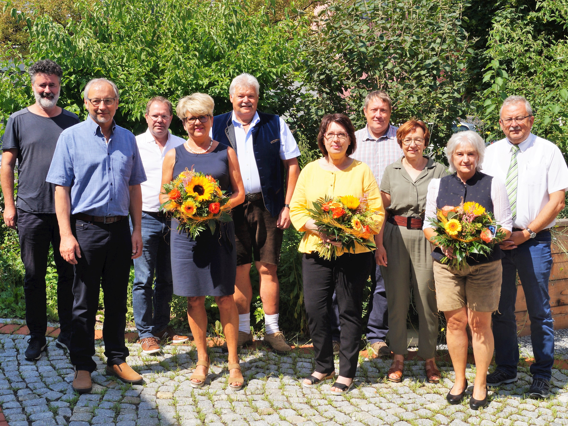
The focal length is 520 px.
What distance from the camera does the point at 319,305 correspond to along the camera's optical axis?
13.6 ft

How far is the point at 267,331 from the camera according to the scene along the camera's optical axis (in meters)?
4.88

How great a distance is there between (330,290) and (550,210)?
1786mm

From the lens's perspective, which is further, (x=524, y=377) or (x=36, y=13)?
(x=36, y=13)

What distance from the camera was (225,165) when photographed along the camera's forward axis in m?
4.17

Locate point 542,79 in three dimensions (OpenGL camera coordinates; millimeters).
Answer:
(3223, 1666, -6493)

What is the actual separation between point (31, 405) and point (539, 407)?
145 inches

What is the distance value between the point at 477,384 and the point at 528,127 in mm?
2034

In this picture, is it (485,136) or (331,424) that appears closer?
(331,424)

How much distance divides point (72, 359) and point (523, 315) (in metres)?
4.36

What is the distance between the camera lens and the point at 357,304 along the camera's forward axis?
413 cm

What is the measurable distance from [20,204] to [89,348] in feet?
4.45

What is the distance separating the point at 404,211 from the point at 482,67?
7.76m

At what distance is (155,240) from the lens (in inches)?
188

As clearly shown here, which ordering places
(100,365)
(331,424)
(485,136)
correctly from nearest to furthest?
(331,424) < (100,365) < (485,136)

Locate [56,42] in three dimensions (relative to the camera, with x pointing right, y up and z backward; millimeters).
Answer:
(-2481, 1864, -5741)

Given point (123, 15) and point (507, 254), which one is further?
point (123, 15)

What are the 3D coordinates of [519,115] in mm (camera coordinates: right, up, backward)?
(1855, 763, -4099)

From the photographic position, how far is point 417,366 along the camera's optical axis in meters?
4.65

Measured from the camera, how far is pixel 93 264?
12.9ft

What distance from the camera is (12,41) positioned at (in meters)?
24.3

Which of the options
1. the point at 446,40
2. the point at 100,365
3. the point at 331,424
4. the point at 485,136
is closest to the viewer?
the point at 331,424

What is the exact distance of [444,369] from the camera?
180 inches
